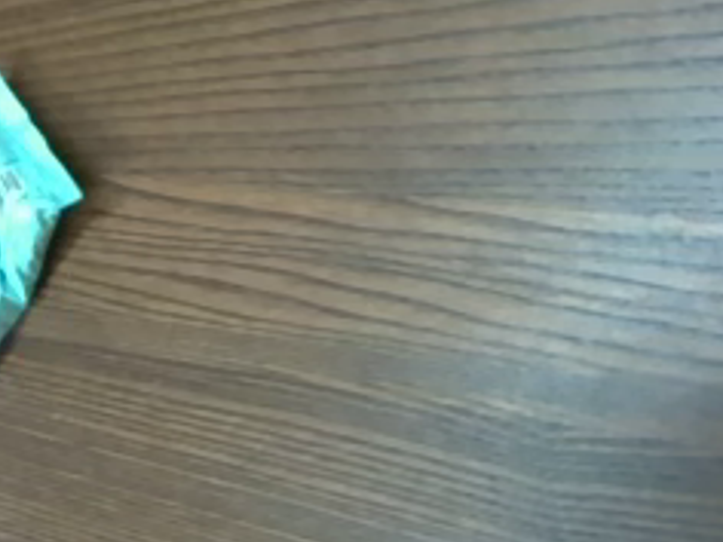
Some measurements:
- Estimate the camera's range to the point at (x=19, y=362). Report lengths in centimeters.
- 42.9 centimeters
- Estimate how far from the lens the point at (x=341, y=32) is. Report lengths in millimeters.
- 379 millimeters
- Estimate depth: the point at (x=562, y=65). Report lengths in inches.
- 13.8 inches
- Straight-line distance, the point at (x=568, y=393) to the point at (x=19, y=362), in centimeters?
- 23.4 centimeters
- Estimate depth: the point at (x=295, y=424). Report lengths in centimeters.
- 38.1 centimeters
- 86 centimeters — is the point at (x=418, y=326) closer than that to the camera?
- Yes
